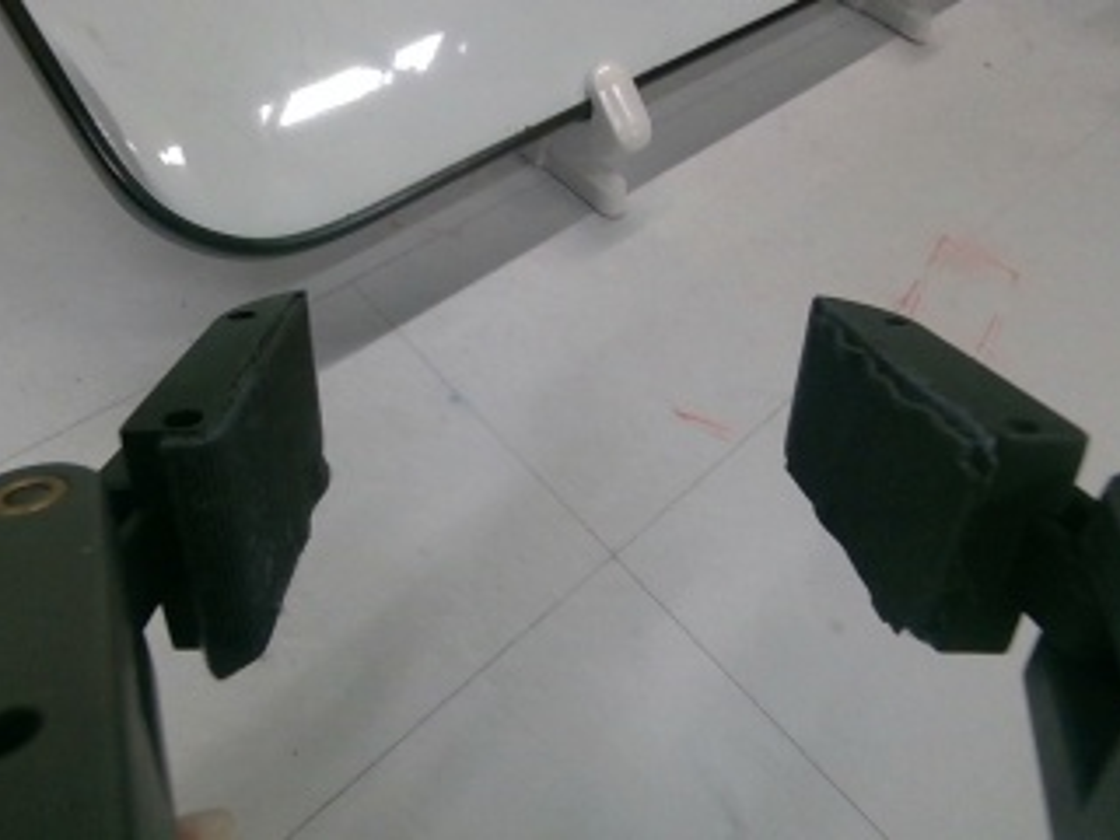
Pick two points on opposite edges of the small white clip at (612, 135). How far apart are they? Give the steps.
Physical size ≈ 3.2 cm
Edges: (575, 191), (640, 96)
Apparent size = √((640 - 575)² + (191 - 96)²) = 115 px
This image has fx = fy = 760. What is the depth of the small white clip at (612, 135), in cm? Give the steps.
Depth = focal length × physical size / apparent size = 760 × 3.2 / 115 = 21.1 cm
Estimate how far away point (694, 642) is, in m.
0.150
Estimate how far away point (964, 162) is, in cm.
25.2
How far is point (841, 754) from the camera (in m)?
0.142
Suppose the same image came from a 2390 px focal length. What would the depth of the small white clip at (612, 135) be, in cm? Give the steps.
Depth = focal length × physical size / apparent size = 2390 × 3.2 / 115 = 66.5 cm
